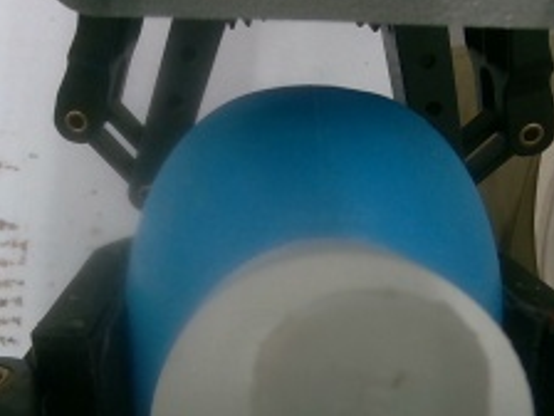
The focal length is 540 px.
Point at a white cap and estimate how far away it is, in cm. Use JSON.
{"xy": [342, 409], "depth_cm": 5.8}
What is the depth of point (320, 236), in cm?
6.5
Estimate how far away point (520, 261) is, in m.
0.45
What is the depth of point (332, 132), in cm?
7.5
